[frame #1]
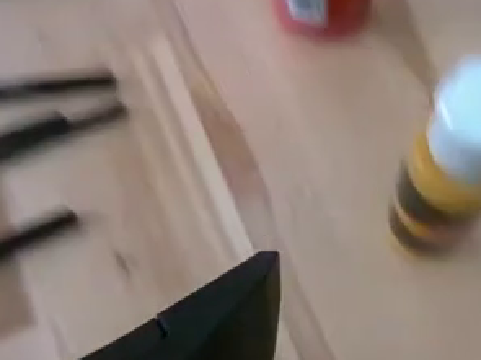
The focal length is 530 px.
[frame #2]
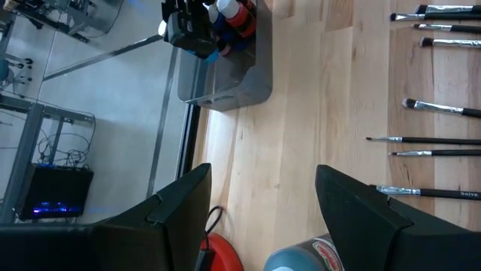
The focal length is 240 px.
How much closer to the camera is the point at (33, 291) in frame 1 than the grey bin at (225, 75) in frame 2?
225 mm
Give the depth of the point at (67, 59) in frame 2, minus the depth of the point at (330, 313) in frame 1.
3385 mm
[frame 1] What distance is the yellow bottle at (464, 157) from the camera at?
132 mm
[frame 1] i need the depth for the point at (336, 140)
243 mm
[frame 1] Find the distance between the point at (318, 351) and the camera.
205 mm
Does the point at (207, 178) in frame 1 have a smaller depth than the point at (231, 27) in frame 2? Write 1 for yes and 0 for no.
1
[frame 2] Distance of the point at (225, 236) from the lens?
387 mm
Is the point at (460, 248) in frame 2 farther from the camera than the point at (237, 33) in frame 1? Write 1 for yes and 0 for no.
0
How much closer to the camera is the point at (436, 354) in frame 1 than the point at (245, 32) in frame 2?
190 mm
